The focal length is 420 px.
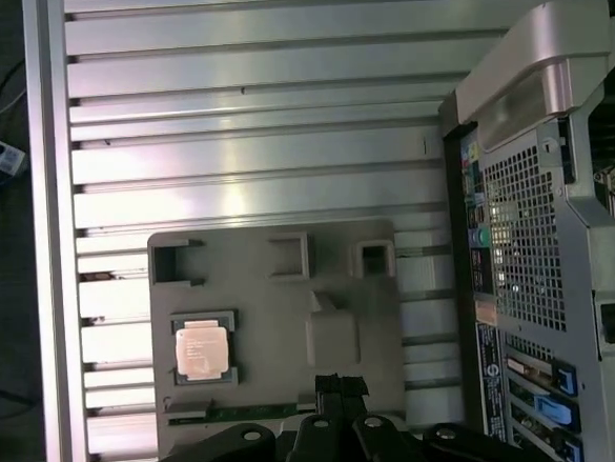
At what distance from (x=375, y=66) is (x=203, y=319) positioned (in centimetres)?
27.2

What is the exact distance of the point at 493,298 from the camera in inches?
12.47

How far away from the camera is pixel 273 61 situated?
380mm

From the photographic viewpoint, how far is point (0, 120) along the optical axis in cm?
119.6

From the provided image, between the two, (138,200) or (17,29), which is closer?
(138,200)

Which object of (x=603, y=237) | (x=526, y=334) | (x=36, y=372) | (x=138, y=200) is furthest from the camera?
(x=36, y=372)

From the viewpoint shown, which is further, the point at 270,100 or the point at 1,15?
the point at 1,15

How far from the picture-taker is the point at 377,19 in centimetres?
38.1

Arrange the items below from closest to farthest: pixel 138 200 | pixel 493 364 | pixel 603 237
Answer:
pixel 603 237 < pixel 493 364 < pixel 138 200

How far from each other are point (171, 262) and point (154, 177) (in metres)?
0.08

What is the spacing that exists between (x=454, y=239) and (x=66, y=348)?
1.157 feet

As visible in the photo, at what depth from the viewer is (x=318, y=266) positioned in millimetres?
367

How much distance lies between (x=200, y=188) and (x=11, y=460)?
4.176 feet

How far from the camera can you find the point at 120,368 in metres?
0.37

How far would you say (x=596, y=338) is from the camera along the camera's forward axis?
0.20 metres

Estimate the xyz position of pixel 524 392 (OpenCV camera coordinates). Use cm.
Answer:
(16.7, 12.4, 31.3)

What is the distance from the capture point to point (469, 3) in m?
0.38

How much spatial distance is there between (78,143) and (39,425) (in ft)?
3.74

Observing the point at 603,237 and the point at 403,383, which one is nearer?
the point at 603,237

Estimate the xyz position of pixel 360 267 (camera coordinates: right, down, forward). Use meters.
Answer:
(0.042, 0.029, 0.328)

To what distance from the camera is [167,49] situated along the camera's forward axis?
380 millimetres

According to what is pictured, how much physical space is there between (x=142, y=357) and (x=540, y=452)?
1.077 feet

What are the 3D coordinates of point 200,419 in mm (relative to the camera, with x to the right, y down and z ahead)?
(-88, 154, 338)
